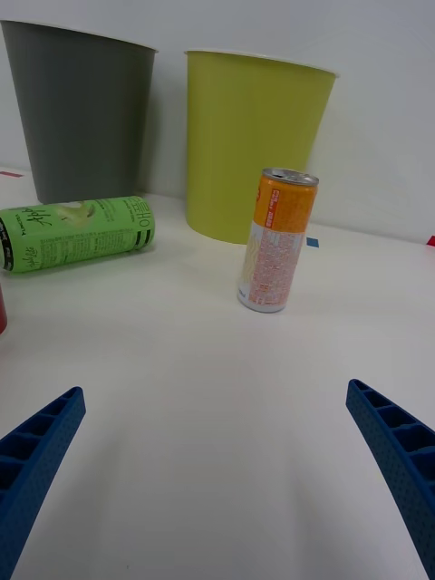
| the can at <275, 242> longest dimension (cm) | 13.9 |
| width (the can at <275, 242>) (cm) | 4.9 |
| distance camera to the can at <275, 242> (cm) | 32.2 |
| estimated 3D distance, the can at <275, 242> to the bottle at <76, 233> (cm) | 20.3 |
